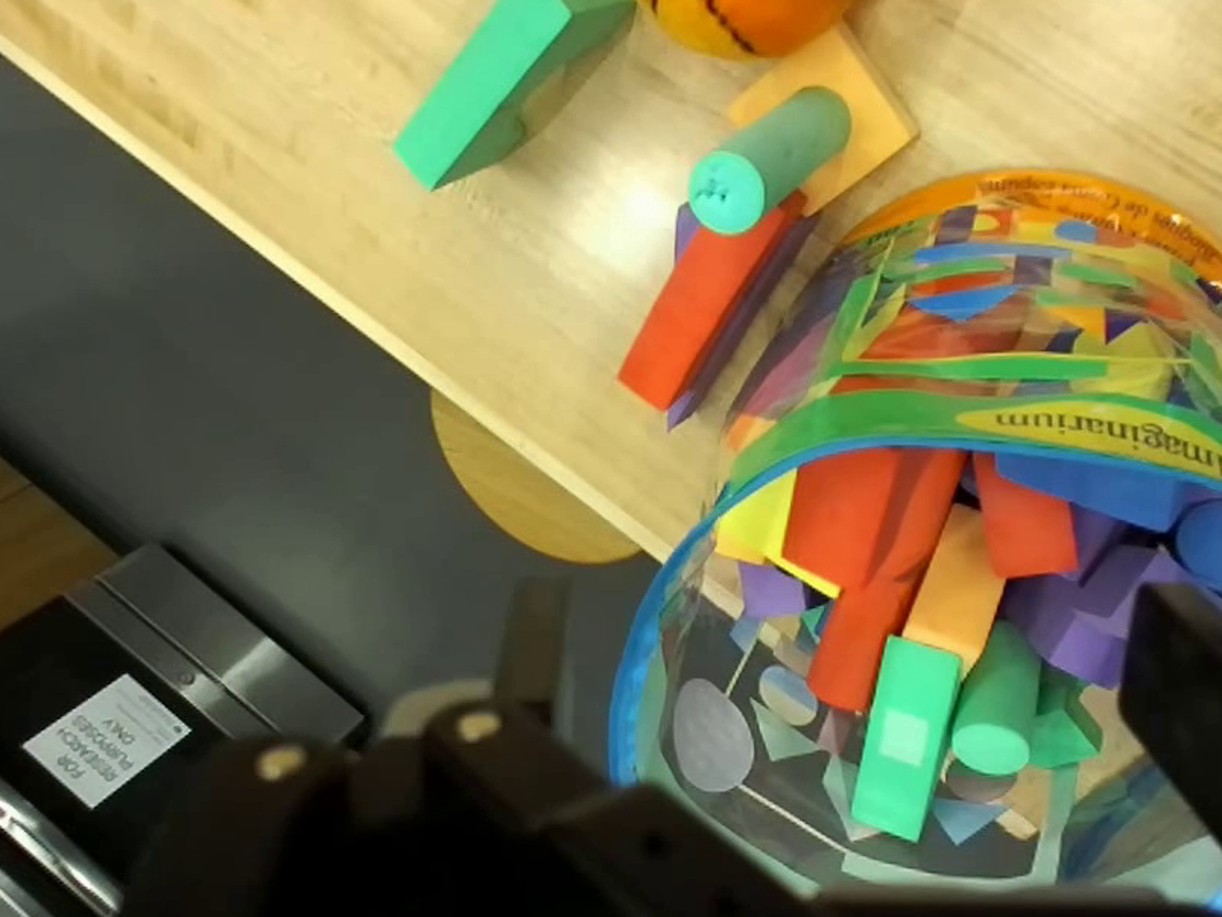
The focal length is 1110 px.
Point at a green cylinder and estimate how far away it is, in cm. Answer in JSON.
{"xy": [751, 171], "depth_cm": 48.8}
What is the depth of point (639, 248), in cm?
71.0
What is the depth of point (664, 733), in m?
0.553
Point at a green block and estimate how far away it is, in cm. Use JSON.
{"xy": [914, 695], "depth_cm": 55.9}
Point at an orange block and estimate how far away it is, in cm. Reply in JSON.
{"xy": [718, 262], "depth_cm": 59.8}
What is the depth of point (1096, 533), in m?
0.517
